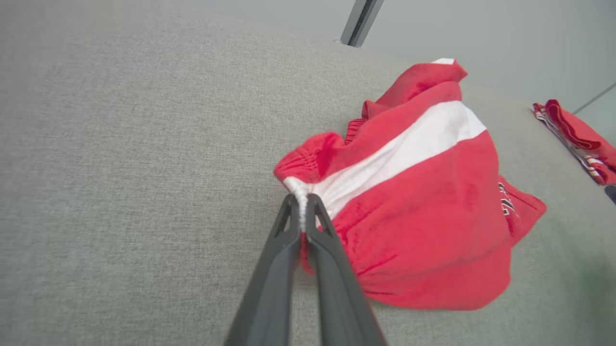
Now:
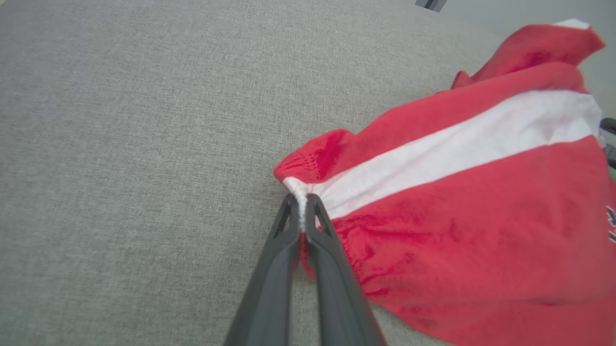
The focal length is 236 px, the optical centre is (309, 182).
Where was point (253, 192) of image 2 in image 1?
[155, 230]
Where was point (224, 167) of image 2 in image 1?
[128, 210]
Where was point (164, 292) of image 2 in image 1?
[69, 330]
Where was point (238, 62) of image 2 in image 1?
[147, 111]
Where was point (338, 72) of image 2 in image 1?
[244, 112]
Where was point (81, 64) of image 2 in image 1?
out of view
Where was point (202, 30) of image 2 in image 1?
[114, 83]
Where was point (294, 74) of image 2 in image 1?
[202, 117]
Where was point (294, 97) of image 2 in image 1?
[200, 139]
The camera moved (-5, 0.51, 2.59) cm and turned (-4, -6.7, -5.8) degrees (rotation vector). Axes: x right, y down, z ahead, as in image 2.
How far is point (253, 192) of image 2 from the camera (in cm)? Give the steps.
Match in image 1: (155, 230)
Lens distortion: small
With the camera's turn undone = (155, 230) rotated by (4, 6.7, 5.8) degrees = (190, 197)
Shift in x = 190 - 253 = -63 px
Pixels from centre = 190 - 309 = -119 px
Depth = (focal length * move right - pixels from centre * move ahead) / shift = (236 * (-5) - (-119) * 2.59) / (-63) = (-1180 - (-308.21)) / (-63) = -871.79 / (-63) = 13.8 cm
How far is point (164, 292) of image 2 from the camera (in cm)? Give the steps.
Match in image 1: (69, 330)
Lens distortion: too large to triangulate
Depth by eye: about 10.5 cm
